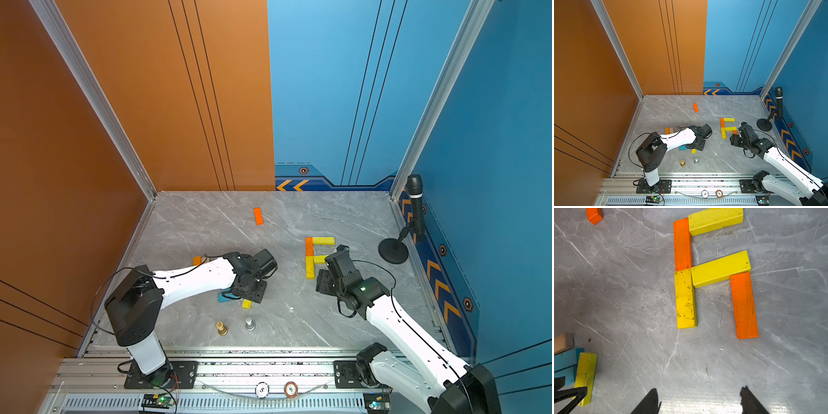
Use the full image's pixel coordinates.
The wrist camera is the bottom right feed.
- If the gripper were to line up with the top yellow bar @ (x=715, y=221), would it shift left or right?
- right
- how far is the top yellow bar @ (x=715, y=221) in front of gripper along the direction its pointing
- 7.7 inches
